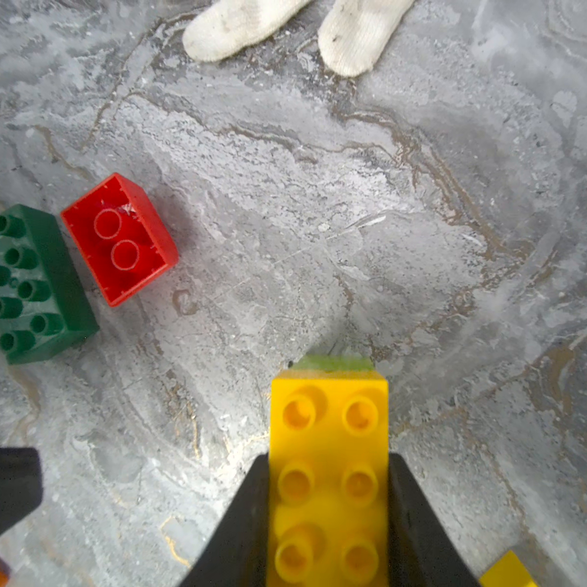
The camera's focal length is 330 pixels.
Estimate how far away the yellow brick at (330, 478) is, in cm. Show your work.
Real span ≈ 3.0 cm
Edge pixels: (270, 478), (387, 478)
Span in pixels = 387 − 270 = 117 px
Distance = focal length × real span ÷ span in pixels = 330 × 3.0 ÷ 117 = 8.5 cm
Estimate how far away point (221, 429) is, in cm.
15.7
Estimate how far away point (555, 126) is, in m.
0.16
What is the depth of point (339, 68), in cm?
16.2
